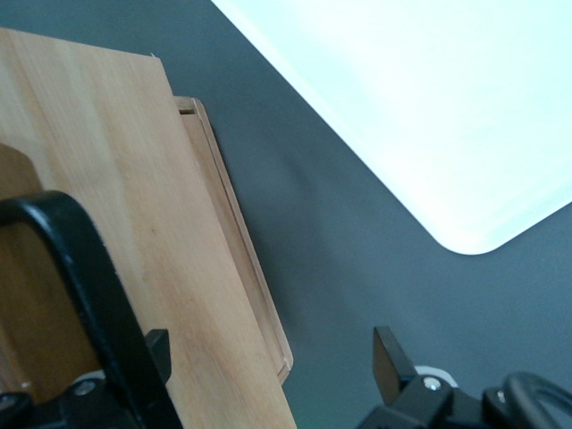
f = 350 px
1. From the fingertips, how far forward (along the gripper axis) is the tray near column 429, row 107 (inches)? Number only.
5.9
2. The tray near column 429, row 107 is the target. How far do I shift sideways and vertically to align (inches)? Number only. Positive means left and down.
-4.9, -4.9
3. Please give the horizontal and the vertical move that line up the jaws with the handle near column 81, row 268. Report lengths in inches. Number only. Count left and down as positive.
+1.8, -1.8
